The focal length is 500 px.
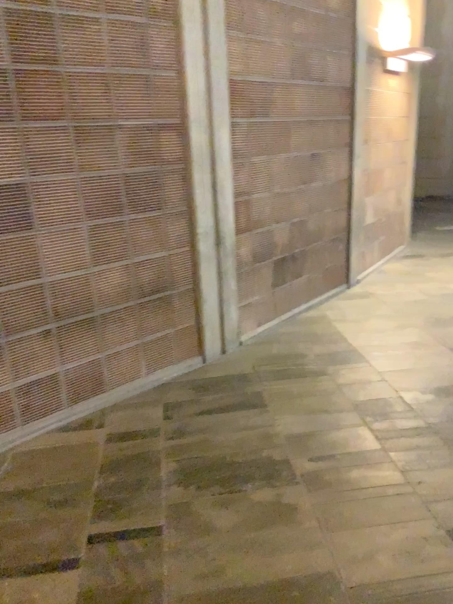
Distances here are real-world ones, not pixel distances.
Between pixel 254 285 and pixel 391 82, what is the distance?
2.82m

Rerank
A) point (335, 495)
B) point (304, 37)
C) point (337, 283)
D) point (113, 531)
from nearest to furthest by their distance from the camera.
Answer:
point (113, 531)
point (335, 495)
point (304, 37)
point (337, 283)

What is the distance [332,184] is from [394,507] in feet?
9.61

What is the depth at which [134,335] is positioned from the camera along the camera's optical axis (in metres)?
3.03

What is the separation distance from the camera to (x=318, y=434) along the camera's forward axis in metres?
2.56

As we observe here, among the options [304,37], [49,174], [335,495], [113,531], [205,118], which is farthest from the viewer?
[304,37]

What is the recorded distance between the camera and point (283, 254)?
3.90 metres

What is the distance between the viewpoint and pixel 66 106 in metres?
2.46

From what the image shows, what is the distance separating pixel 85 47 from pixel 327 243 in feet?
8.68

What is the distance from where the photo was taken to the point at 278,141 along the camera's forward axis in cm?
361

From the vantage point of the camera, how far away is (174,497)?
2.16 metres

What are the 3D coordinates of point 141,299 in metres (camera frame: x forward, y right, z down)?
(3.01, -0.50, 0.03)

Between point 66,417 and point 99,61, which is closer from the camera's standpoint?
point 99,61

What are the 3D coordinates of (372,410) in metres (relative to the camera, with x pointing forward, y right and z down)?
(2.74, 0.81, 0.63)

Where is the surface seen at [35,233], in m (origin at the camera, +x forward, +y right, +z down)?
(2.50, -0.95, -0.31)

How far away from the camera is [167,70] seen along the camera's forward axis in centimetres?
281

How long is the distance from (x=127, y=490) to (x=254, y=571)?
2.31 ft

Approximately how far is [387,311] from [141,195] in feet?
7.76

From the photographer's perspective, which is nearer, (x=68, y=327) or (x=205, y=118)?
(x=68, y=327)

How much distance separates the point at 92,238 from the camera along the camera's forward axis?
8.89 feet

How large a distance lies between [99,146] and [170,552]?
6.39 ft

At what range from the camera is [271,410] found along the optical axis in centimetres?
281

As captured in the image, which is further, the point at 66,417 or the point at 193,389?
the point at 193,389
